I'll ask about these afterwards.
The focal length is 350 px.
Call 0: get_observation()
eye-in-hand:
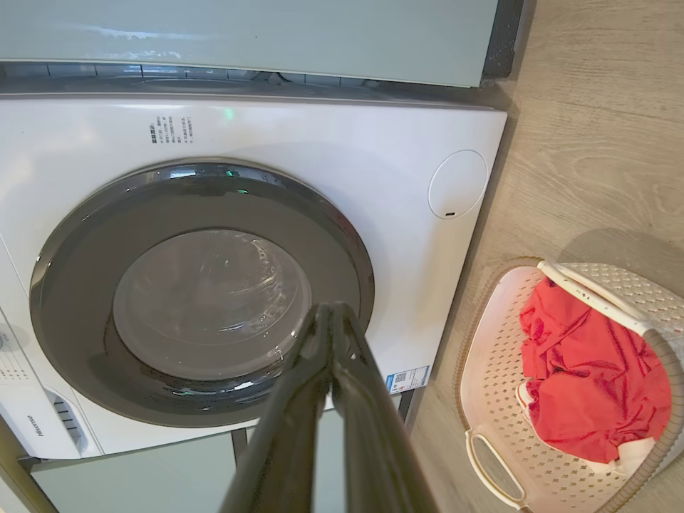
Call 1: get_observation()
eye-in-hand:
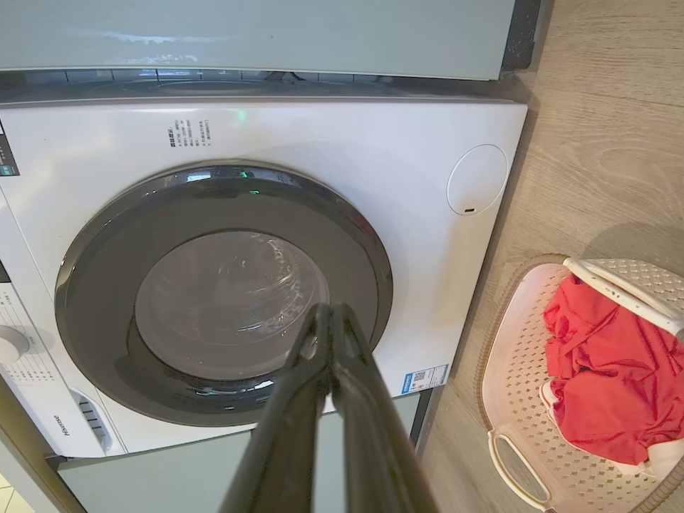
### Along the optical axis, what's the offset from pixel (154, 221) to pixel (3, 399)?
Looks like 3 in.

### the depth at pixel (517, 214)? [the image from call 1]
24 in or so.

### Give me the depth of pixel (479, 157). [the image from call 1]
21 in or so.

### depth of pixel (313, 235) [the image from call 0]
Looks like 19 in.

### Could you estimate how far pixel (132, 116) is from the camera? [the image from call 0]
15 in, roughly.

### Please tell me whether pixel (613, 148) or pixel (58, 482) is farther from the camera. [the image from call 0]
That's pixel (58, 482).

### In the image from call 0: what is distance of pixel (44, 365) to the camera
Estimated at 19 in.

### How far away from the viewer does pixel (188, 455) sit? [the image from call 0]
That's 27 in.

